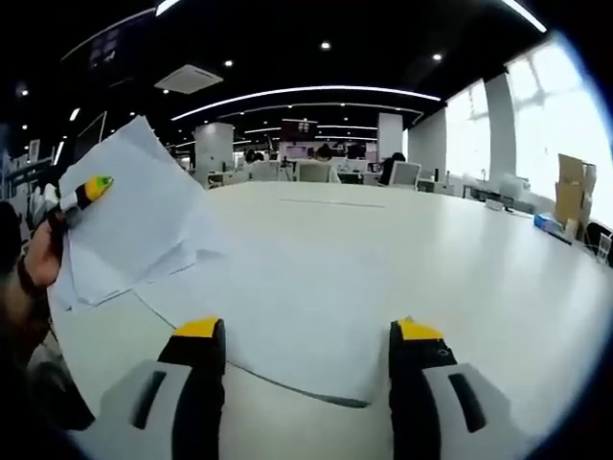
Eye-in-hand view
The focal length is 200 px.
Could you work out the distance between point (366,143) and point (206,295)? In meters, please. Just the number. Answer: 6.2
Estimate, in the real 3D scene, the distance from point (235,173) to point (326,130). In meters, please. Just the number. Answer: 3.4
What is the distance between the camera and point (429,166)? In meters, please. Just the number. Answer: 4.3
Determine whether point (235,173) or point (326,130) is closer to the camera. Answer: point (235,173)
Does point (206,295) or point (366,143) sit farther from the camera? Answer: point (366,143)
